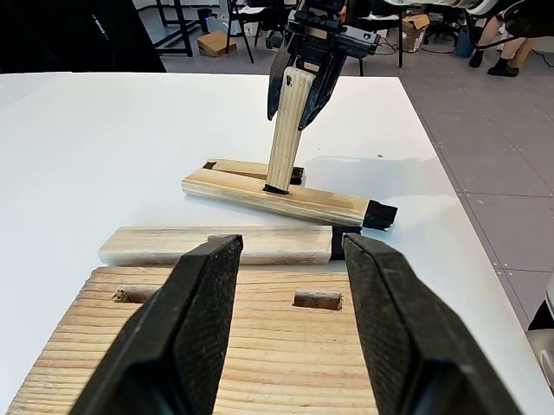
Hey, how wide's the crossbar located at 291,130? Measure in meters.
Around 0.025 meters, I'd say.
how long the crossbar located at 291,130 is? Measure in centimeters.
Roughly 11.7 centimeters.
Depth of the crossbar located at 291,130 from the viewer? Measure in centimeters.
Maybe 24.1 centimeters.
